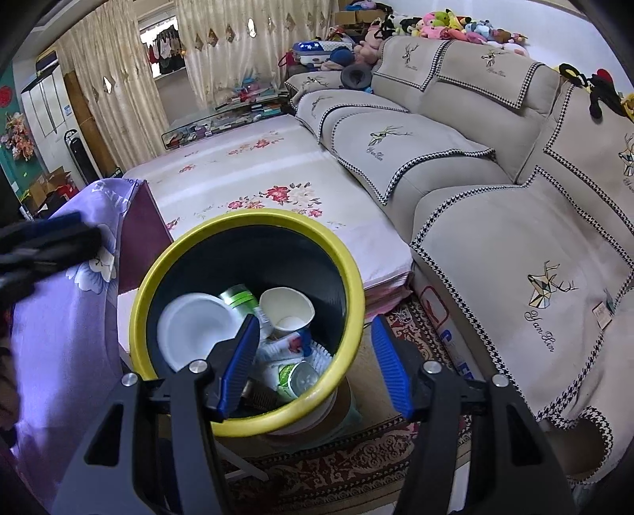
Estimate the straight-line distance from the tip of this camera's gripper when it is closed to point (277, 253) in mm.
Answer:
177

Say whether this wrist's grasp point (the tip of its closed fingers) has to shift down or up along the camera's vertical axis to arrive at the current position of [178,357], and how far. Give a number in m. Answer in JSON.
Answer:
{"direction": "down", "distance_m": 0.066}

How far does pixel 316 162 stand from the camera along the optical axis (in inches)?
50.90

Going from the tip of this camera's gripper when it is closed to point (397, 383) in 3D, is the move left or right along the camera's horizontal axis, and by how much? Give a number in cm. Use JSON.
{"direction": "right", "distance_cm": 2.9}

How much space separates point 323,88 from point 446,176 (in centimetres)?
134.6

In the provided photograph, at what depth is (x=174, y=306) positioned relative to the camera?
23.8 centimetres

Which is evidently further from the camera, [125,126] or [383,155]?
[125,126]

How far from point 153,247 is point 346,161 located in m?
0.866

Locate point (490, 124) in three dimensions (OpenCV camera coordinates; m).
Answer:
(0.776, -0.601, 0.740)

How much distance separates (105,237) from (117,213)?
0.314 feet

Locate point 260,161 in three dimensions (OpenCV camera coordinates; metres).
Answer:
(-0.334, -0.611, 1.391)

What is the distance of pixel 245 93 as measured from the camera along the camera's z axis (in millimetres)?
2002

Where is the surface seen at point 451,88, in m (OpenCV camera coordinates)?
(0.717, -0.897, 0.889)

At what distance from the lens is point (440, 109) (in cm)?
99.3

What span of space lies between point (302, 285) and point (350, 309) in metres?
0.136

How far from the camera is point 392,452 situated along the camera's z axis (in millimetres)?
565

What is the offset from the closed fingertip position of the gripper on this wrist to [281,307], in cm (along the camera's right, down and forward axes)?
(-4.8, 2.9, 20.6)

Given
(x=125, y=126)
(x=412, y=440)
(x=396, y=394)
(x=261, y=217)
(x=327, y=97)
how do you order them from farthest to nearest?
(x=125, y=126) > (x=327, y=97) > (x=412, y=440) > (x=261, y=217) > (x=396, y=394)

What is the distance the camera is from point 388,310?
86.7cm

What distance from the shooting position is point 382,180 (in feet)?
2.624

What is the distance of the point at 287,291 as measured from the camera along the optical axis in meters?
0.338

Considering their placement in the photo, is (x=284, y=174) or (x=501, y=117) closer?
(x=501, y=117)

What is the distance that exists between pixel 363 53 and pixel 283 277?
206.5 centimetres

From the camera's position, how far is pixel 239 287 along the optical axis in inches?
11.72

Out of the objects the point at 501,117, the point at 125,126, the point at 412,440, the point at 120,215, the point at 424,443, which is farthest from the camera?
the point at 125,126

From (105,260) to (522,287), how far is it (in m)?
0.752

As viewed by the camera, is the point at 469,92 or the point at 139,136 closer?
the point at 469,92
